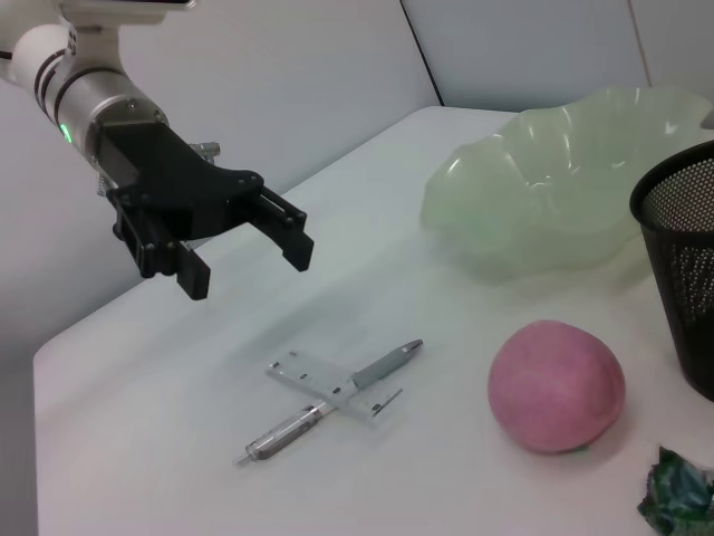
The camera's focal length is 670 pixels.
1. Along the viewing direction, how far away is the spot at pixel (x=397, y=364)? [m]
I'd estimate 0.455 metres.
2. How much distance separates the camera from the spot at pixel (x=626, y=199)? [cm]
The depth is 50.5 centimetres.
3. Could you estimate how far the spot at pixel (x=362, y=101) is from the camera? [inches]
That's 35.2 inches.
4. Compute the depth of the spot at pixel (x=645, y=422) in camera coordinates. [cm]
Maybe 33.5 centimetres.
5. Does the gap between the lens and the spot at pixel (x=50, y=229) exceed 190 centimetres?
No
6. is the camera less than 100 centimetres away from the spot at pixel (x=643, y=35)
Yes
